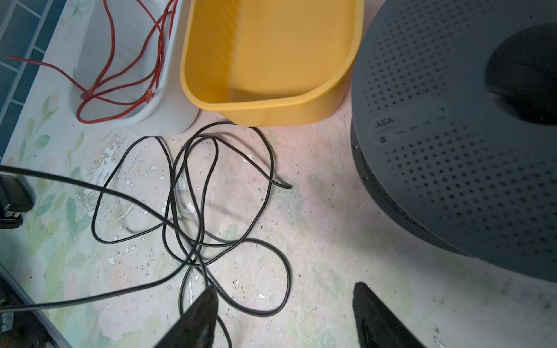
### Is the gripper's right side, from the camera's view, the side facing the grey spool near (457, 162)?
yes

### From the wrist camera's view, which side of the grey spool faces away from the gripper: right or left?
right

